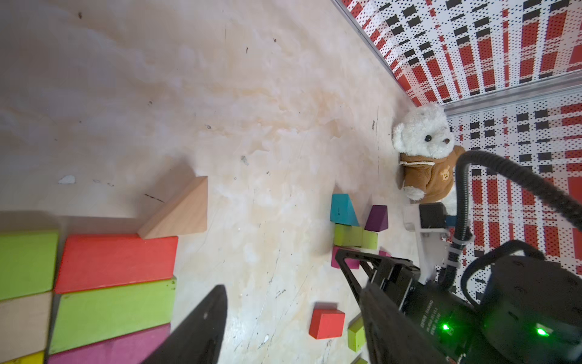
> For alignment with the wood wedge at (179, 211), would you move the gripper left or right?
I'm going with left.
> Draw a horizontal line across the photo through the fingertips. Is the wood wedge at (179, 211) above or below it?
The wood wedge at (179, 211) appears above the fingertips in the photo.
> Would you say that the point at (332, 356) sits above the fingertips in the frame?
No.
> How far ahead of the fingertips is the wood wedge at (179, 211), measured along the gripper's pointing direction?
0.059 meters from the fingertips.
